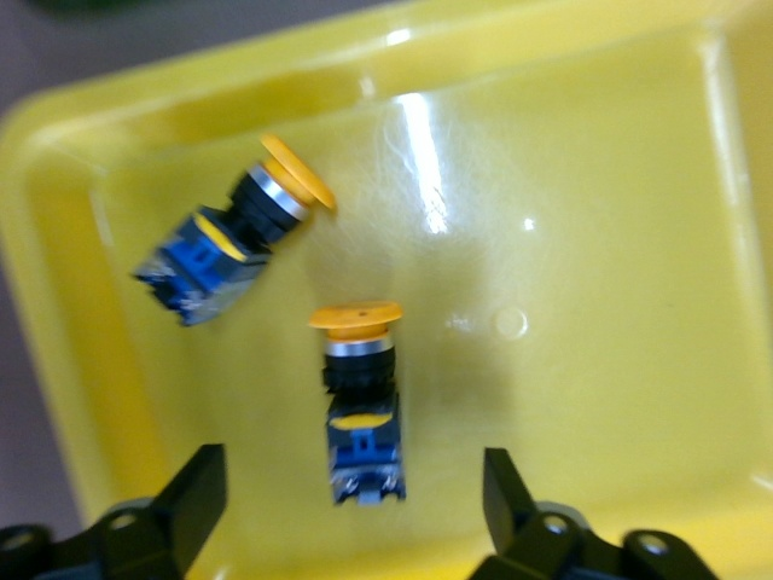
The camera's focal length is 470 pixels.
### Vertically, in the tool's frame, how far is it from the tool tip's line to the yellow tray at [548, 169]?
A correction of 10.7 cm up.

### How far does the yellow tray at [548, 169] sit to either side of the jaws?
It's 8.0 cm to the right.

### How much farther forward along the gripper's pointing direction is the yellow tray at [548, 169] than the fingertips?
That'd be 5.0 cm.

